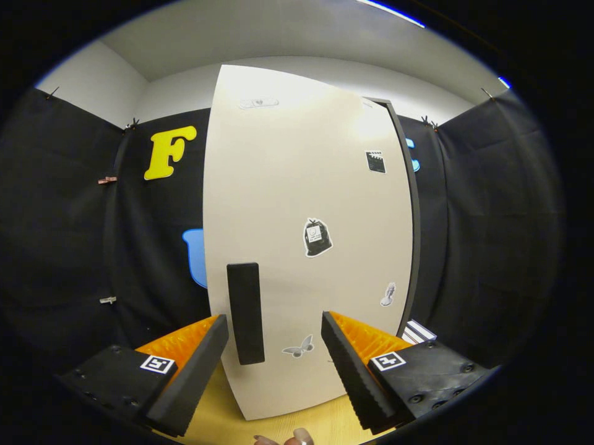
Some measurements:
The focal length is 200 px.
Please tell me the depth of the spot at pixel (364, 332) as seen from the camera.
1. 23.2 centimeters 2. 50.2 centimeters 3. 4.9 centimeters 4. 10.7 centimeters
4. 10.7 centimeters
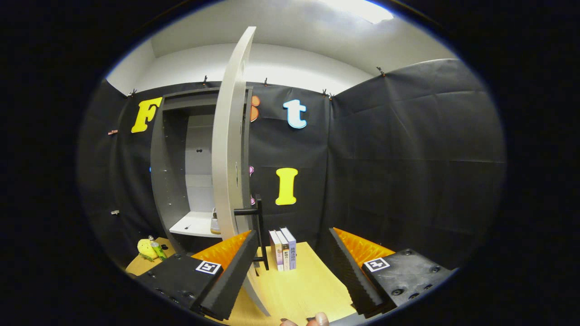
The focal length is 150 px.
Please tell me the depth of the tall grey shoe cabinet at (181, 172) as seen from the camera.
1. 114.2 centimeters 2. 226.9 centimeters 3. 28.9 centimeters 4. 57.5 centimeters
4. 57.5 centimeters
